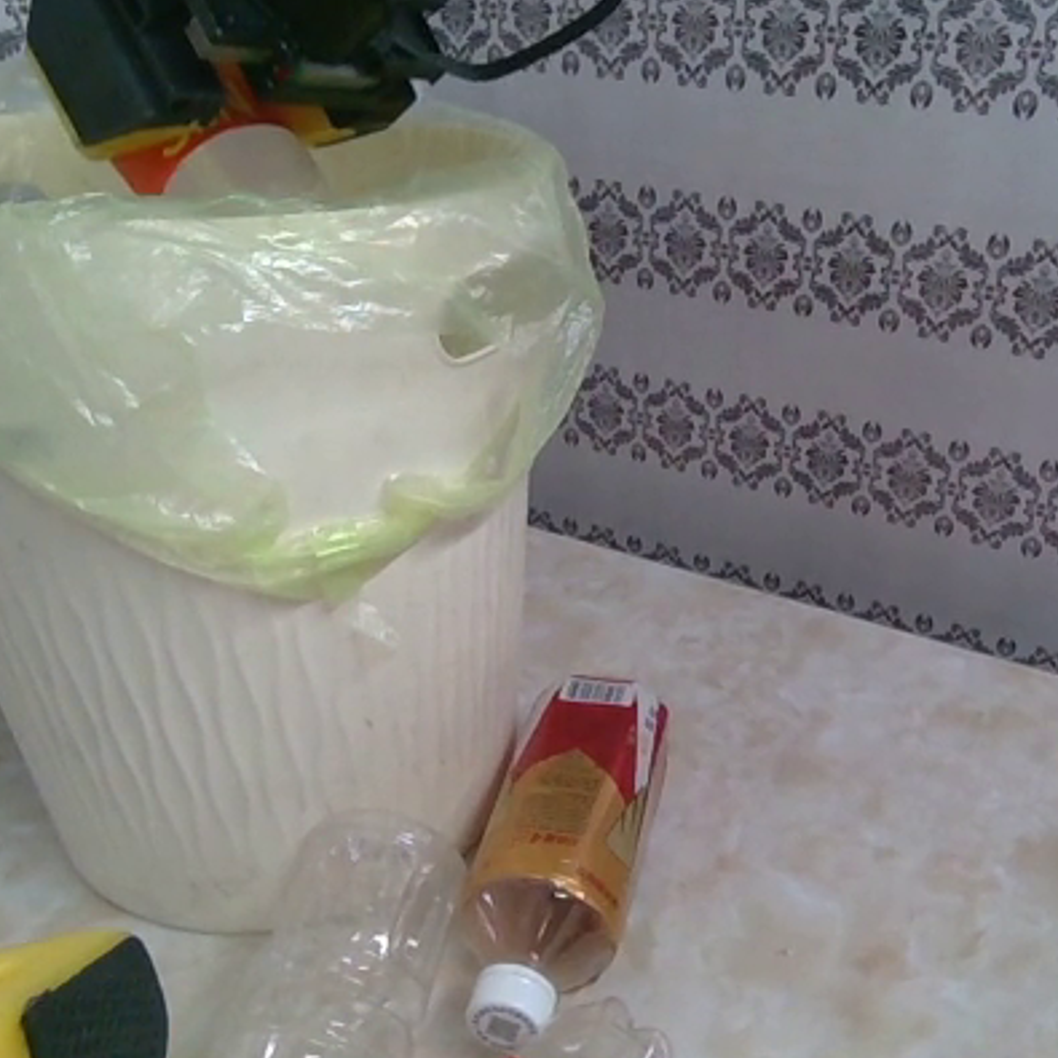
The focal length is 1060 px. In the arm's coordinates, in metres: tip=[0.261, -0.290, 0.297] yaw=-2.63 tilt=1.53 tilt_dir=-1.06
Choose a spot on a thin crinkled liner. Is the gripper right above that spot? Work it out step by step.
Thin crinkled liner: at (237, 360)
Going straight down, the gripper lands: below the picture
Offset right in the picture ≈ -0.128 m
Offset up in the picture ≈ 0.234 m
Picture right, in the arm's axes = (cos(yaw), sin(yaw)) = (cos(-2.63), sin(-2.63)) = (-0.872, -0.490)
Picture up, in the arm's axes = (-sin(yaw), cos(yaw)) = (0.490, -0.872)
Move = offset right * picture right + offset up * picture up = -0.128 * (-0.872, -0.490) + 0.234 * (0.490, -0.872) = (0.226, -0.141) m
New position = tip + move = (0.261, -0.290) + (0.226, -0.141) = (0.487, -0.431) m
Length of the move = sqrt(0.226^2 + (-0.141)^2) = 0.266 m
Lined up (within 0.02 m)? 0.266 >= 0.02, so no
